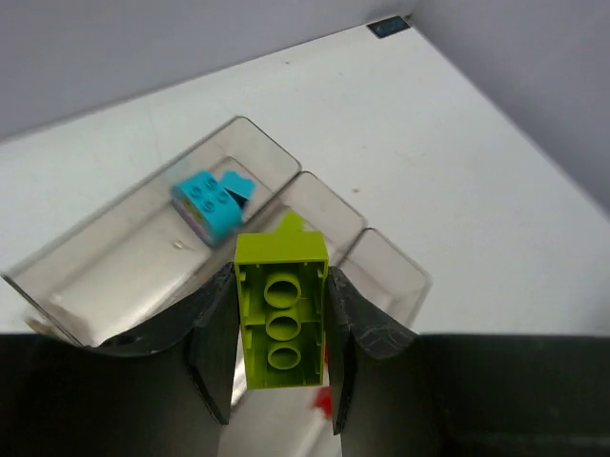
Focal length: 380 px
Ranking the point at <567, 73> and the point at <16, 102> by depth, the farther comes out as the point at <567, 73>.
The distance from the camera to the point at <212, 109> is 420mm.
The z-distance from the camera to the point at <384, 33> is 629mm.
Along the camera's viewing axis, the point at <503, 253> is 484mm out.
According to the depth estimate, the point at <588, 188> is 672mm from the camera.
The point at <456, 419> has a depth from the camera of 33mm.
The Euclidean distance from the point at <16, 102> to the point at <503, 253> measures 547mm.
